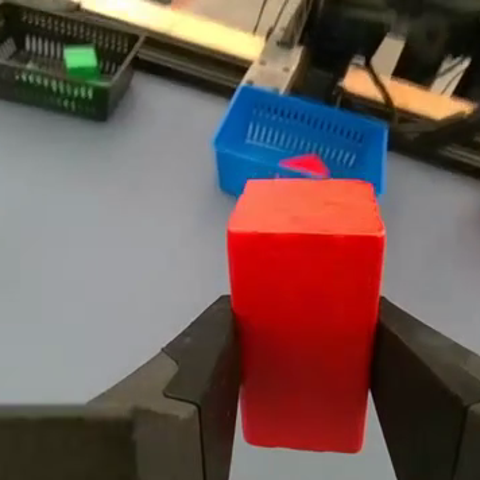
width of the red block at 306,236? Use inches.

1.1 inches

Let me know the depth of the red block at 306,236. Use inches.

3.2 inches

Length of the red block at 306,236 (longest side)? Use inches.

2.6 inches

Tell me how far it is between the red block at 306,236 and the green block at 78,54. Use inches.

18.3 inches

